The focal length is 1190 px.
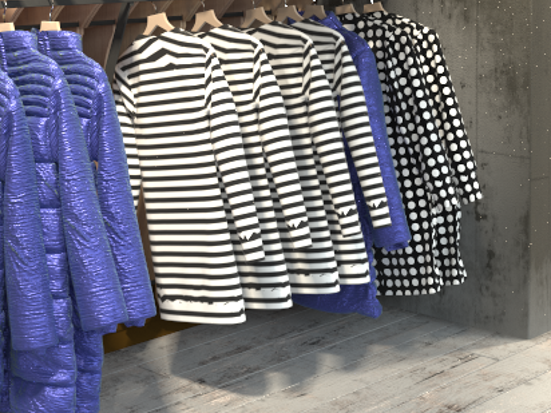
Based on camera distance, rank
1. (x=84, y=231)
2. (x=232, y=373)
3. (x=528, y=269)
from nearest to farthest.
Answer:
(x=84, y=231)
(x=232, y=373)
(x=528, y=269)

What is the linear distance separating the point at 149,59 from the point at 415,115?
112 cm

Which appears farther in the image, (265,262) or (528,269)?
(528,269)

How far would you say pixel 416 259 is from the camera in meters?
4.79

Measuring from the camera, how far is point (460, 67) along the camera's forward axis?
4946 mm

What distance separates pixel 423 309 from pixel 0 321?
7.35ft

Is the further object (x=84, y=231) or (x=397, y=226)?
(x=397, y=226)

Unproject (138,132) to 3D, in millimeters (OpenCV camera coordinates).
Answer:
(-496, -265, 4268)

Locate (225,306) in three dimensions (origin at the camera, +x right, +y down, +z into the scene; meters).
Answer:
(-0.17, 0.34, 4.09)

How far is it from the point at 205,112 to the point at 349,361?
125cm

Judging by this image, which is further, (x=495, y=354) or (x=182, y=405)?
(x=495, y=354)

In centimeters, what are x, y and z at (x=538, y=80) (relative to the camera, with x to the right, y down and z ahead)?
(105, -50, 477)

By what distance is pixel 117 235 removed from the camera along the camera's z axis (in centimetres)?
369

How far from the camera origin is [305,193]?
4424 millimetres

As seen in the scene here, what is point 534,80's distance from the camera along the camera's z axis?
4752 millimetres

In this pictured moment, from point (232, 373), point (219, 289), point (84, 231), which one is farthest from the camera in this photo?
point (232, 373)

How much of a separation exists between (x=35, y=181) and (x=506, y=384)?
195 cm

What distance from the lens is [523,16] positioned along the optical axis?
4.70 m

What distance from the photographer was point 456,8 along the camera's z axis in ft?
16.1

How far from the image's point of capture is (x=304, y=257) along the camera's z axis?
448 centimetres

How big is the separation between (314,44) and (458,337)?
1370 mm

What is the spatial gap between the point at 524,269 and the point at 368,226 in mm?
679

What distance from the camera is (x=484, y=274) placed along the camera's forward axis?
504 cm
